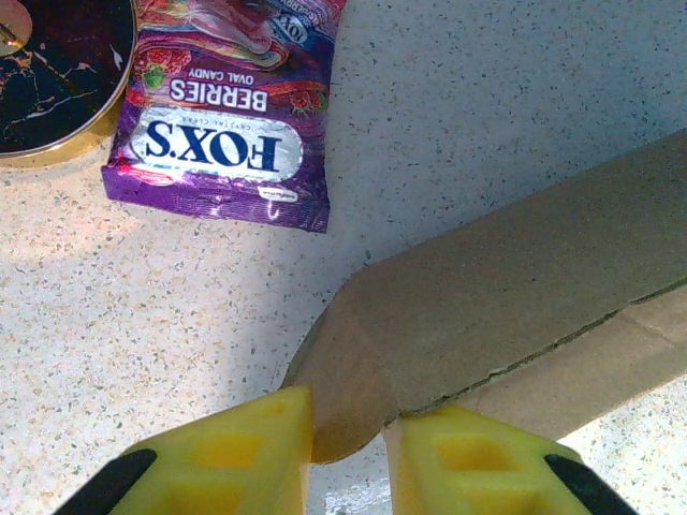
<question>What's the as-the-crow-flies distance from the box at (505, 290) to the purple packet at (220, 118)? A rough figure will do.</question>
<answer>196 millimeters</answer>
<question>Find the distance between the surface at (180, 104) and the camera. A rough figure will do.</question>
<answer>230 millimeters</answer>
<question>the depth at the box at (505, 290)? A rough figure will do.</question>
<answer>88 millimeters</answer>
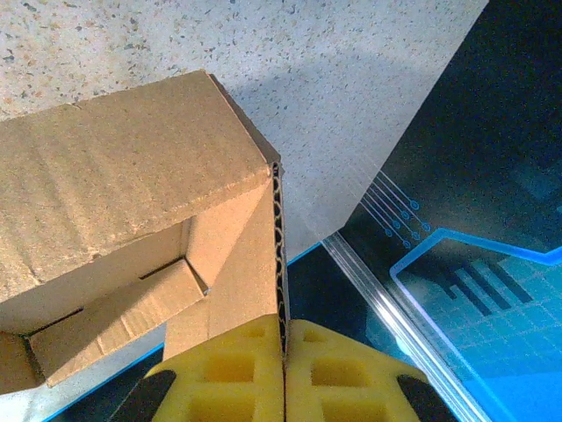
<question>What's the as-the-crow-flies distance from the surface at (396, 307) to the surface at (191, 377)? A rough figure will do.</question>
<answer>776 millimeters</answer>
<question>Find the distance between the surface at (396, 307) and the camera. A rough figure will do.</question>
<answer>763 millimeters</answer>
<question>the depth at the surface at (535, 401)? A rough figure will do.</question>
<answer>564 millimeters</answer>
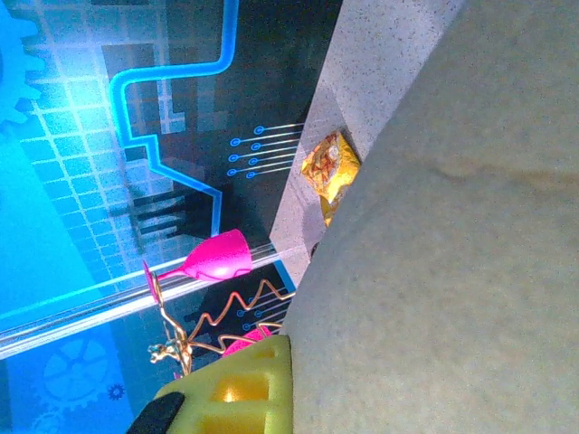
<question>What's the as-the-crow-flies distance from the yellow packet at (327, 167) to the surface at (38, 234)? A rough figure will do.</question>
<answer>457 millimeters</answer>
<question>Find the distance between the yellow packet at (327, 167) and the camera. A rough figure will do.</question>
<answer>532 millimeters</answer>
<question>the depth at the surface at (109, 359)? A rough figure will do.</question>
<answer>743 millimeters</answer>
